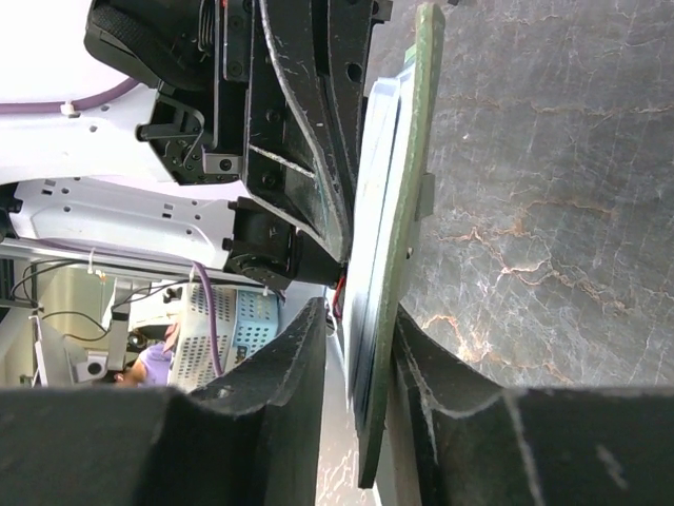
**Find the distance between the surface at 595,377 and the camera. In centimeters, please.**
20.3 centimeters.

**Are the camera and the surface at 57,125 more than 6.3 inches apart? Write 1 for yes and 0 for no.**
1

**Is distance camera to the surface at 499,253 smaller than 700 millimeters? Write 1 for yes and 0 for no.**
1

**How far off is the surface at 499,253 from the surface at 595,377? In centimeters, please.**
10.1 centimeters.

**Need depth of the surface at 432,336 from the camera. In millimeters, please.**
349 millimeters.

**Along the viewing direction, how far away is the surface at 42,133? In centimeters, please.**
33.1 centimeters.

